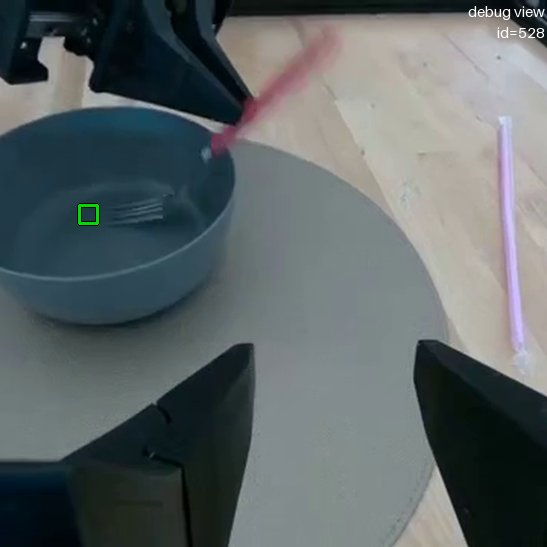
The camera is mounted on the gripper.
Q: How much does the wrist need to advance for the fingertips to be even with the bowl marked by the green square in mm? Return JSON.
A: {"value_mm": 250}
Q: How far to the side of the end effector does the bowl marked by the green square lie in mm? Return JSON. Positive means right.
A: {"right_mm": -153}
